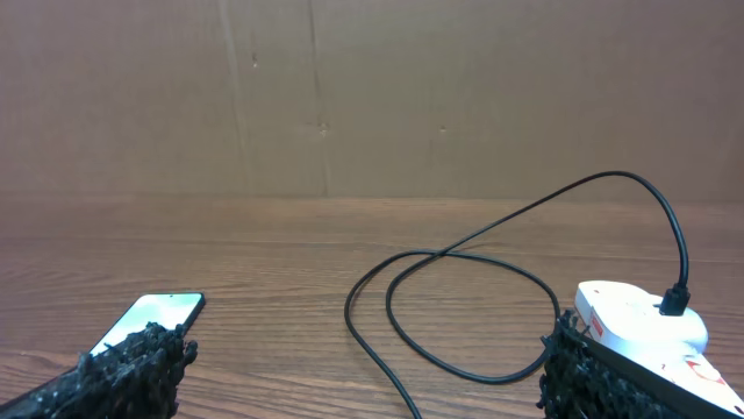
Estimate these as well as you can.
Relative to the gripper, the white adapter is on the right.
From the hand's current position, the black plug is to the right.
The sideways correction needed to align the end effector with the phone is 0.211 m left.
